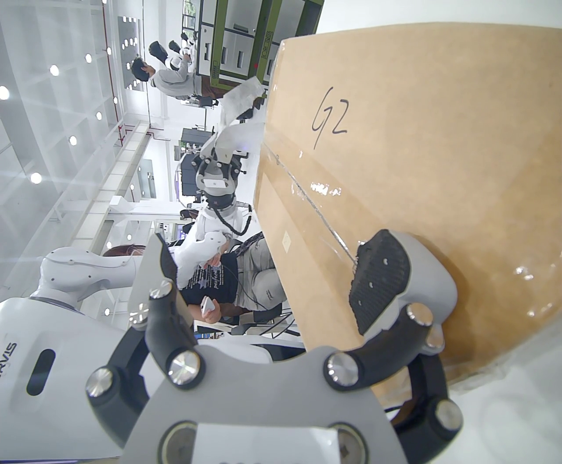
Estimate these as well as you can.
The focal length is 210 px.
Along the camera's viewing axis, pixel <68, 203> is 4204mm out.
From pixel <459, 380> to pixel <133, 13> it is 7447mm.
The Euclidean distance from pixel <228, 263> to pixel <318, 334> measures 1018mm.
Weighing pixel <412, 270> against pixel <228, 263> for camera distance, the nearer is pixel <412, 270>.
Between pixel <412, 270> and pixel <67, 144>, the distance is 6266mm.
